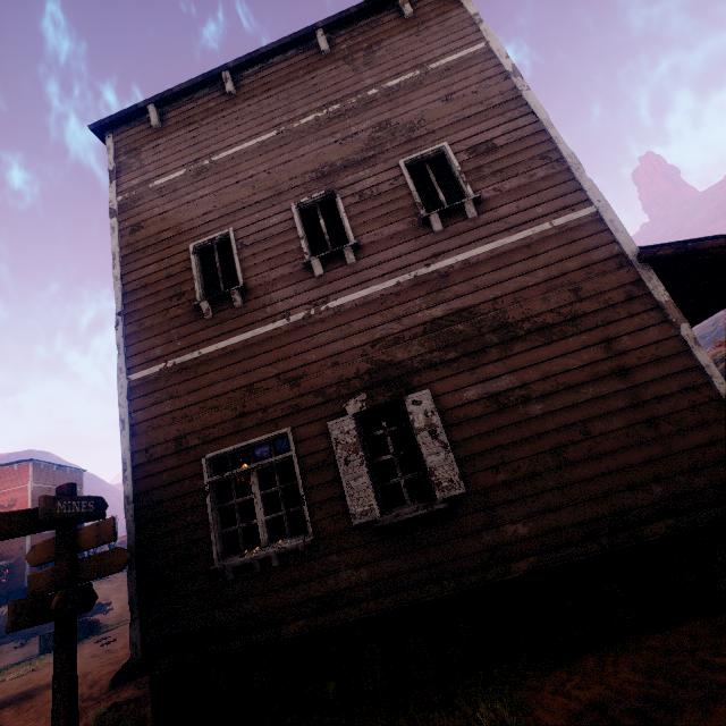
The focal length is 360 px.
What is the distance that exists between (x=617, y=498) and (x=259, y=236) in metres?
6.47

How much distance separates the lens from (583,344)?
475cm

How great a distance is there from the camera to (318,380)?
5.35 metres

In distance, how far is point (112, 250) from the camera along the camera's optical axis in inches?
275

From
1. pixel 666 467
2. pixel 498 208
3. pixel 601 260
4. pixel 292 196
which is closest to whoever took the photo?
pixel 666 467

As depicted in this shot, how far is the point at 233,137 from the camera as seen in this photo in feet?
23.9

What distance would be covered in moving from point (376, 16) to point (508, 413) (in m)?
8.40

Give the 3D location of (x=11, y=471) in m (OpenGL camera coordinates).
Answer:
(-30.57, -9.43, -31.61)

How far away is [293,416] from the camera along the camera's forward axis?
5273 mm

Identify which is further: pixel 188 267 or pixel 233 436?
pixel 188 267

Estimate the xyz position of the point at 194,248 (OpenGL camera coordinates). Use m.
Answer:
(-3.06, 2.07, -6.60)

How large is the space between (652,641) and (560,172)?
19.7ft

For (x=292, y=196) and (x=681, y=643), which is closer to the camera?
(x=681, y=643)

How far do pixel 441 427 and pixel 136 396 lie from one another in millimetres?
4862

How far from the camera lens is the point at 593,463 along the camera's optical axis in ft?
14.2

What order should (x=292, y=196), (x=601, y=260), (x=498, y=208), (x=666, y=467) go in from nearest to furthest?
(x=666, y=467) < (x=601, y=260) < (x=498, y=208) < (x=292, y=196)

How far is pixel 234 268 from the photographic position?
6516 mm

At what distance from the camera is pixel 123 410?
586 centimetres

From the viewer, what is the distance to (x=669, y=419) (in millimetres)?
4312

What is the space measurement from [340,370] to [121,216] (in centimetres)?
576

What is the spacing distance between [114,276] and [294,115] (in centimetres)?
463

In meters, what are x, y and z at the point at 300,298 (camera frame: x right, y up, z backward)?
(-1.01, 1.03, -5.84)

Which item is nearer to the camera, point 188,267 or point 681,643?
point 681,643
